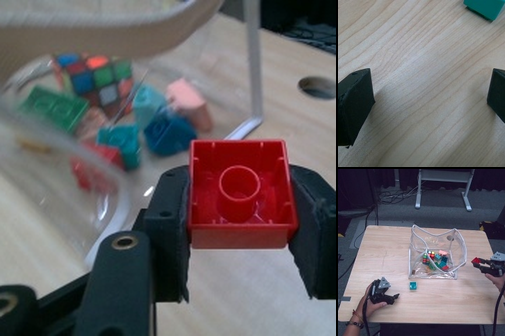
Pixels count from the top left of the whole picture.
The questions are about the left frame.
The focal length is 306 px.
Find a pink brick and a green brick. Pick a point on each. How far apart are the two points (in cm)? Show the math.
Pink brick: pixel (189, 101), depth: about 27.2 cm
Green brick: pixel (52, 108), depth: about 24.2 cm
Gap across the image: about 10.8 cm
Depth gap = 27.2 - 24.2 = 3.0 cm
Total distance = sqrt(gap across the image^2 + depth gap^2) = sqrt(10.8^2 + 3.0^2) = 11.2 cm
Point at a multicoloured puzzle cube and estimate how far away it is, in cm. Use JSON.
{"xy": [94, 74], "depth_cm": 25.8}
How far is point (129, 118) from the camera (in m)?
0.301
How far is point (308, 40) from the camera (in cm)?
184.4
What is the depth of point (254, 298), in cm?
18.7
